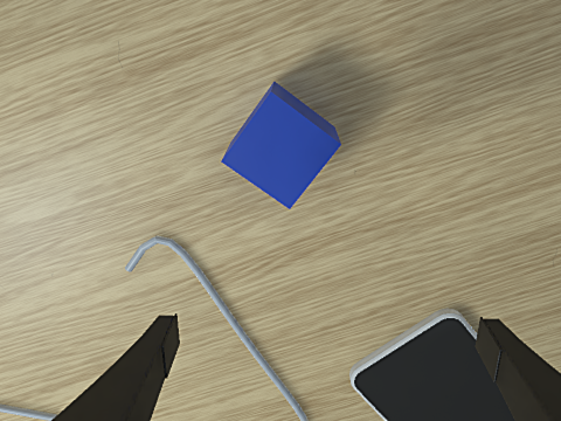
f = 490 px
Verify: point (338, 117) has smaller depth from the camera than point (223, 325). -> Yep
Verify: point (285, 281) has smaller depth from the camera than the block seen at (282, 146). -> Nope
Verify: point (227, 50) has smaller depth from the camera than point (50, 415). -> Yep
Verify: point (22, 324) has smaller depth from the camera than point (348, 28). -> Nope
